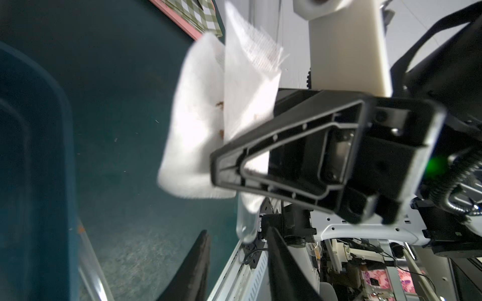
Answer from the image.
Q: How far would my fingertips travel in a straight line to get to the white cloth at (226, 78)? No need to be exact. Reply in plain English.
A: About 3 inches.
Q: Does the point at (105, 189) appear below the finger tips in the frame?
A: No.
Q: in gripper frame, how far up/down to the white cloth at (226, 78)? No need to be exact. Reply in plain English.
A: Shift 3 inches up.
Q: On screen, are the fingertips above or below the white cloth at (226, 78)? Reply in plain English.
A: In the image, the fingertips are below the white cloth at (226, 78).
